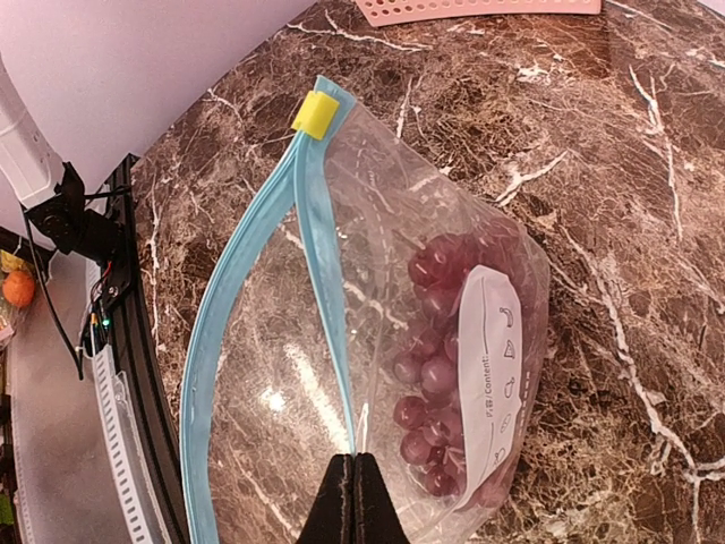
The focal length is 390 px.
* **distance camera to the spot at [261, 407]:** 11.4 in
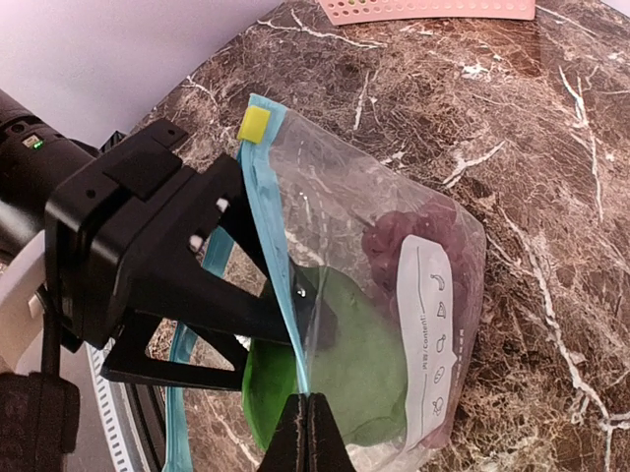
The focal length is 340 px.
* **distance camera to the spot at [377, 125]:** 12.3 in
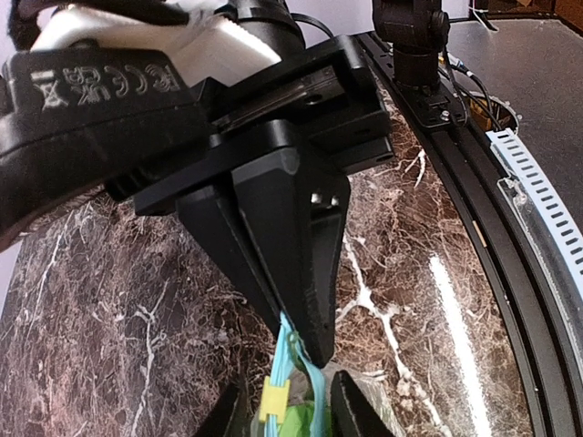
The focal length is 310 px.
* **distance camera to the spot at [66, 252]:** 15.9 in
